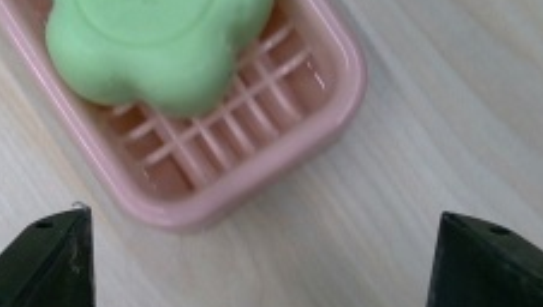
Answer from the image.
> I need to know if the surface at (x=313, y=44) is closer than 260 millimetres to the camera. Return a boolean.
true
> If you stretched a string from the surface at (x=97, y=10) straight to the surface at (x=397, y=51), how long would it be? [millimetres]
Looks like 105 millimetres.
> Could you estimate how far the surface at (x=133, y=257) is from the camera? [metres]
Roughly 0.176 metres from the viewpoint.
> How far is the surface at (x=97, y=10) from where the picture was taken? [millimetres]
Its depth is about 133 millimetres.
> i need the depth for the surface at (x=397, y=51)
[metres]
Maybe 0.191 metres.
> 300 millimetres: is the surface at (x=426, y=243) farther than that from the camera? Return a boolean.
false
